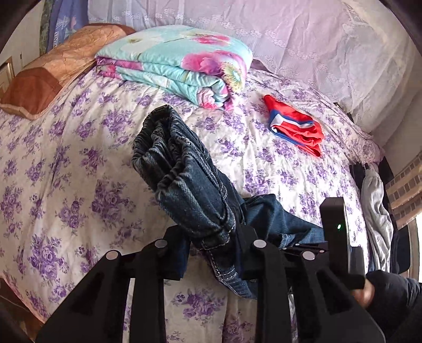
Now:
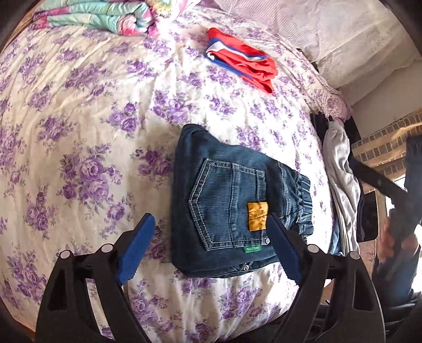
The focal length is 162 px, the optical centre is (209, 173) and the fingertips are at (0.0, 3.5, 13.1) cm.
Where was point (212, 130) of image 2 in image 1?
[284, 201]
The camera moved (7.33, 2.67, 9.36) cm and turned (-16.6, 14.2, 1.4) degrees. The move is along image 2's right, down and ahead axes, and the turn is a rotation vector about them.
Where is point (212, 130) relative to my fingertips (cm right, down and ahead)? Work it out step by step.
Same point in image 1: (284, 201)
Lens distortion: too large to triangulate
Depth by eye ≈ 25.9 cm
Right of the camera = (x − centre x) × depth / focal length = (212 − 209) × 25.9 / 162 = 0.5 cm
Down from the camera = (y − centre y) × depth / focal length = (130 − 173) × 25.9 / 162 = -6.9 cm
Offset = (right, down, depth) − fingertips = (0.5, -6.9, 25.9) − (0.0, 3.5, 13.1) = (0.5, -10.4, 12.8) cm
Between the fingers? no
